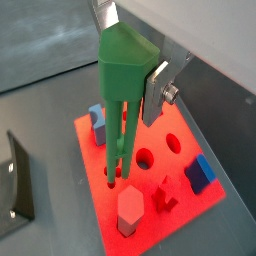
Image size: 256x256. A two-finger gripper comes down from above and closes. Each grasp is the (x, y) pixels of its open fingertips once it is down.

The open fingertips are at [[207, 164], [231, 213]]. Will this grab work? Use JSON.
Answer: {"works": false, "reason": "slips"}

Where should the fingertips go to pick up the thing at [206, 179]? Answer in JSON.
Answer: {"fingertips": [[185, 157], [211, 195]]}

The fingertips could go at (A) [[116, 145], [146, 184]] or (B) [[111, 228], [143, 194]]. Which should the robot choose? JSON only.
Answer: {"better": "B", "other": "misses"}

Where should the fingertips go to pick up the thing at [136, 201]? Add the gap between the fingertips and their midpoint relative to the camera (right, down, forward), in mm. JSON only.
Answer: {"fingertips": [[109, 203], [148, 219]], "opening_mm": 53, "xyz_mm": [5, 82, 203]}

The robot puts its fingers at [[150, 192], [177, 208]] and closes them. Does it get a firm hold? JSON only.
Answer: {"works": true}

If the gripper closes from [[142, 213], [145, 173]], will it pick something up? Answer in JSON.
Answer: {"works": false, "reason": "slips"}

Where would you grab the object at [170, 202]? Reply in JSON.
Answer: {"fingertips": [[153, 182], [178, 215]]}

